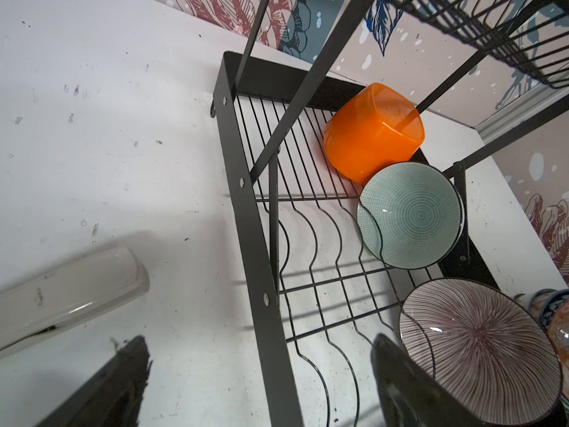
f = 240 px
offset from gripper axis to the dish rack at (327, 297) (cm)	right: 7.7, down: 11.0
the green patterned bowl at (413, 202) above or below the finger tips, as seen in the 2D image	above
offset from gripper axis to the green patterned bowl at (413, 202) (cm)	right: 18.3, down: 3.2
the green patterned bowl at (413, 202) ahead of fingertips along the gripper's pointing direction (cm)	18.9
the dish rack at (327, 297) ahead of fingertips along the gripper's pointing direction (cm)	13.1
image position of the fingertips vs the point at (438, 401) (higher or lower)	higher
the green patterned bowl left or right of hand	right
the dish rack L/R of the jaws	right
